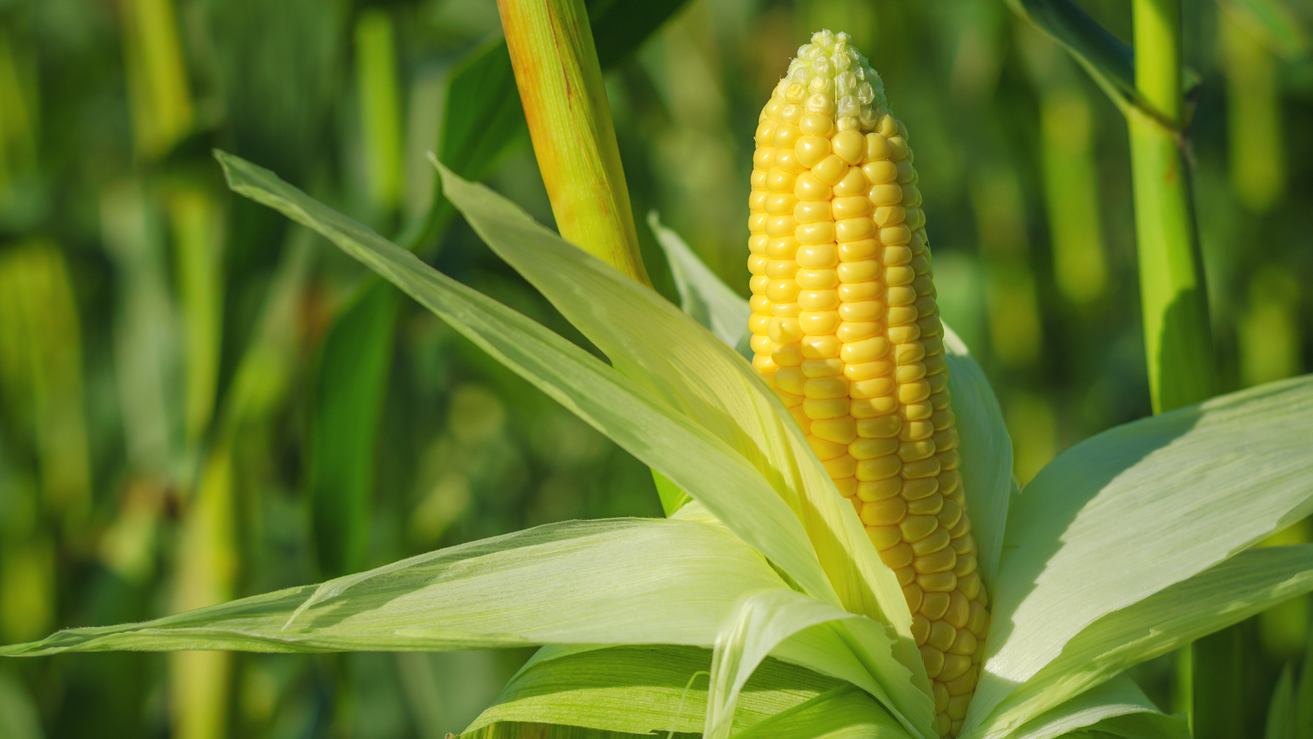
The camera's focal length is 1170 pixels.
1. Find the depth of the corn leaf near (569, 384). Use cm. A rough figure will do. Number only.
29
